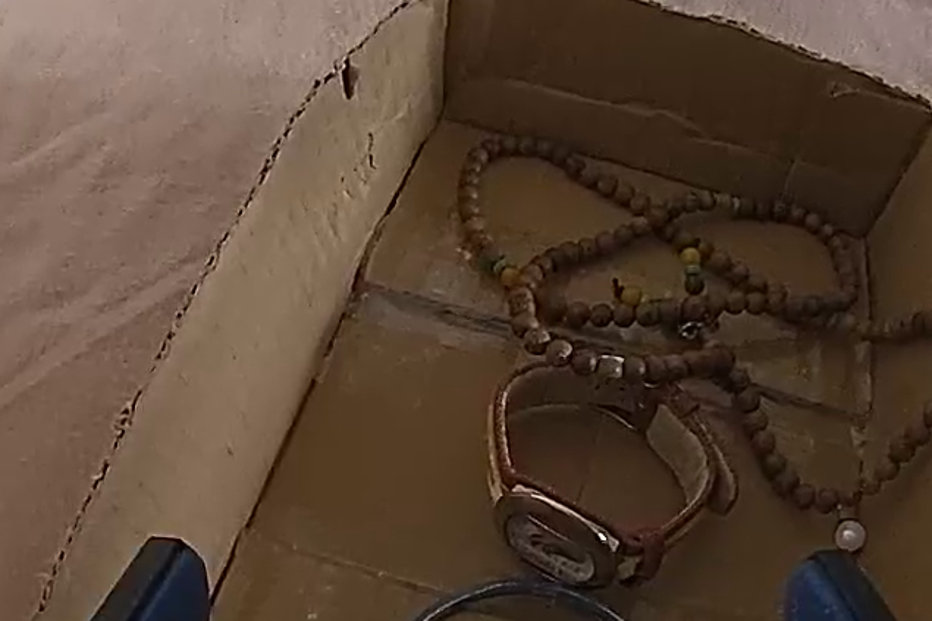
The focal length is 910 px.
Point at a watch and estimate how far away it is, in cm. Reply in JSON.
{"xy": [545, 529], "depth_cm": 20.6}
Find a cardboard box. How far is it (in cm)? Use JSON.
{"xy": [308, 422], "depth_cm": 23.6}
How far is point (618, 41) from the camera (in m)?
0.272
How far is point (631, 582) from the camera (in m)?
0.209
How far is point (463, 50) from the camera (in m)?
0.288
